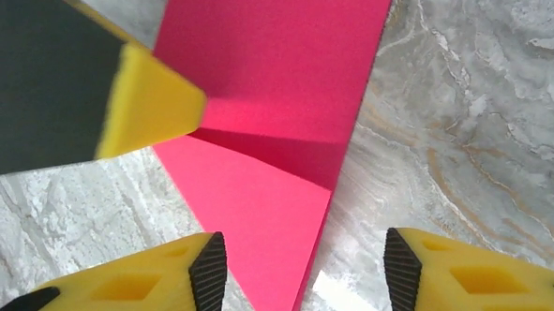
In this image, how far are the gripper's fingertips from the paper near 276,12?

around 106 millimeters

